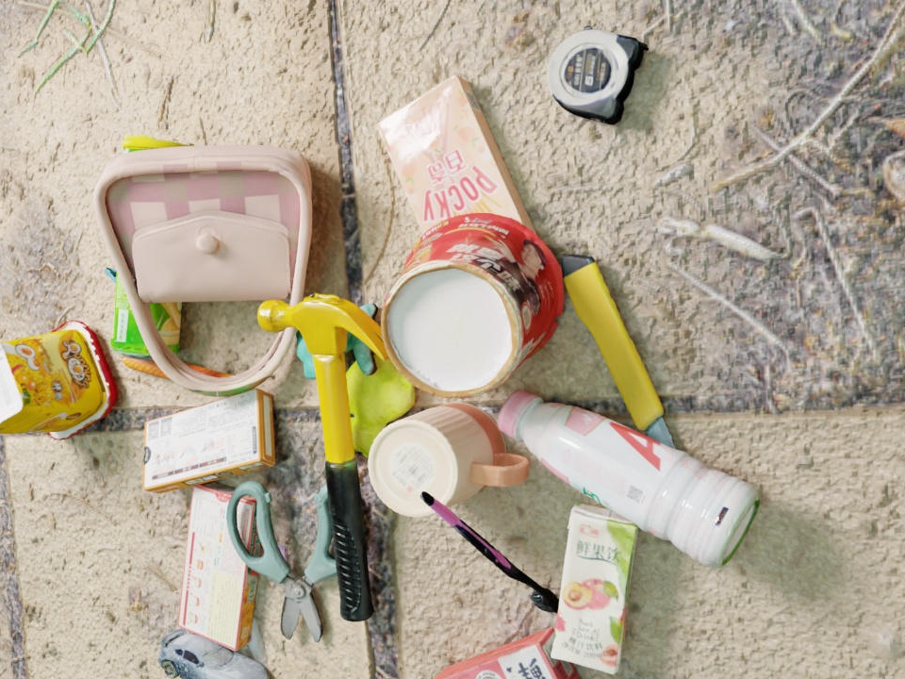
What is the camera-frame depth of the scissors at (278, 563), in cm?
83.4
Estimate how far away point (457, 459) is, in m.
0.670
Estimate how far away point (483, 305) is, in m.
0.626
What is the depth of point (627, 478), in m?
0.631
